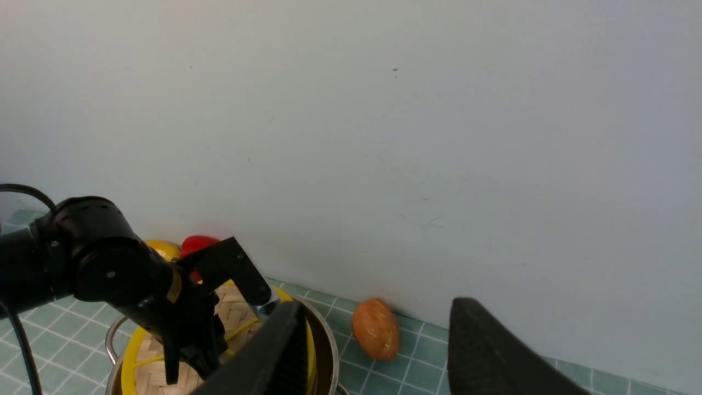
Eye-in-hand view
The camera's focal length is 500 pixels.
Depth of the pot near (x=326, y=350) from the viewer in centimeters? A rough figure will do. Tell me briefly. The distance from the camera to the pot near (x=326, y=350) is 65 centimetres.
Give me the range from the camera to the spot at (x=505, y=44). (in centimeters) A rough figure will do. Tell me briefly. Looking through the camera, the spot at (x=505, y=44) is about 47 centimetres away.
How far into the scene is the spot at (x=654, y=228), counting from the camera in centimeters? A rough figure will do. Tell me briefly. From where the picture was taken, the spot at (x=654, y=228) is about 53 centimetres away.
